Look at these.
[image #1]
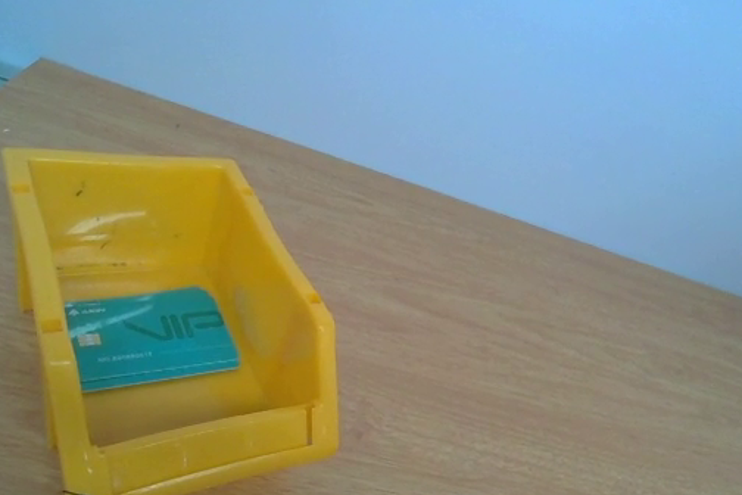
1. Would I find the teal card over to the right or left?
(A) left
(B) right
A
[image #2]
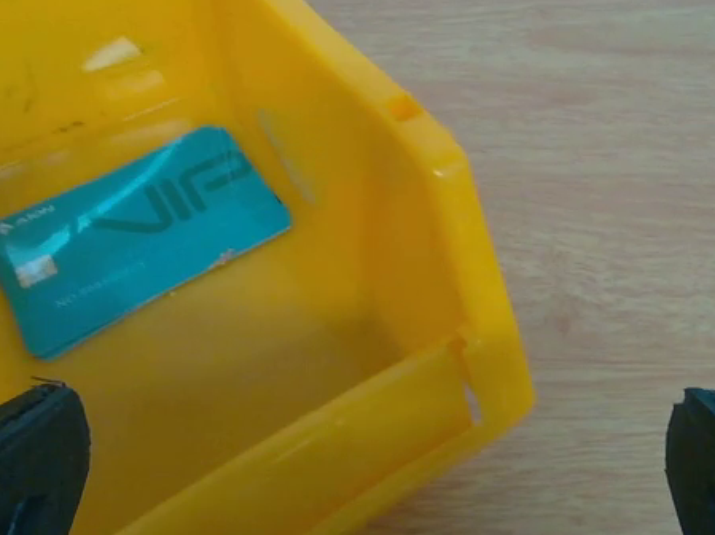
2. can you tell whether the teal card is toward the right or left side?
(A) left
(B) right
A
